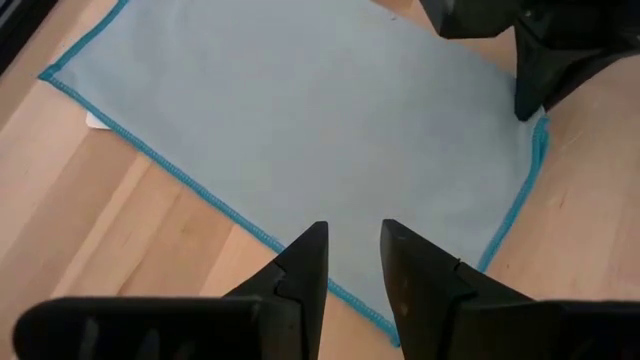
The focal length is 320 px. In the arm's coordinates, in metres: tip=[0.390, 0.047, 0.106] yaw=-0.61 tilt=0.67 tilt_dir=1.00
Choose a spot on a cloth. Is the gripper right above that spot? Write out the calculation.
Cloth: pixel (316, 113)
Spot straight below the gripper: (344, 265)
Error right in the picture ≈ -0.020 m
Error up in the picture ≈ 0.113 m
Picture right, in the arm's axes = (cos(yaw), sin(yaw)) = (cos(-0.61), sin(-0.61)) = (0.820, -0.573)
Picture up, in the arm's axes = (-sin(yaw), cos(yaw)) = (0.573, 0.820)
Move = error right × picture right + error up × picture up = -0.020 × (0.820, -0.573) + 0.113 × (0.573, 0.820) = (0.048, 0.104) m
New position = tip + move = (0.390, 0.047) + (0.048, 0.104) = (0.438, 0.151) m
Distance to move = √(0.048² + 0.104²) = 0.115 m
Lined up (within 0.02 m)? 0.115 ≥ 0.02, so no
